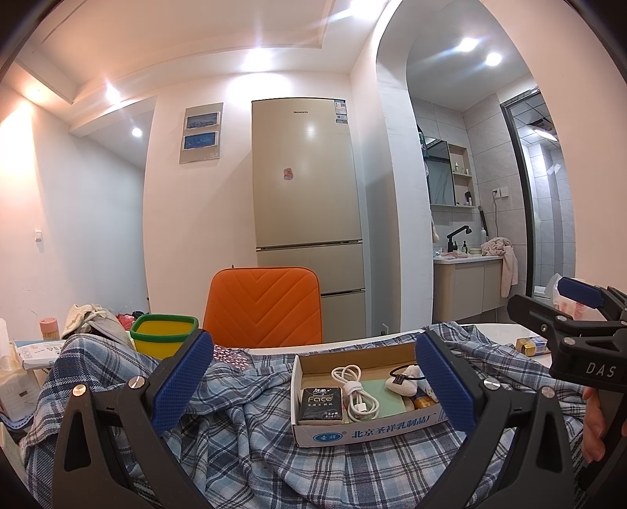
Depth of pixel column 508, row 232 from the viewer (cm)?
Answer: Pixel column 508, row 232 has a depth from the camera of 154 cm.
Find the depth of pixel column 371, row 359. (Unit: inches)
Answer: Pixel column 371, row 359 appears at a camera distance of 15 in.
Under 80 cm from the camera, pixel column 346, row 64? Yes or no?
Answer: No
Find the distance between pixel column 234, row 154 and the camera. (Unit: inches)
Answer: Along the camera's viewing axis, pixel column 234, row 154 is 61 in out.
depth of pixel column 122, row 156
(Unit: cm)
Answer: The distance from the camera to pixel column 122, row 156 is 227 cm.
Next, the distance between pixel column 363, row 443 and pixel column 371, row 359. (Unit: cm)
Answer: A string stretched from pixel column 363, row 443 to pixel column 371, row 359 would measure 19 cm.
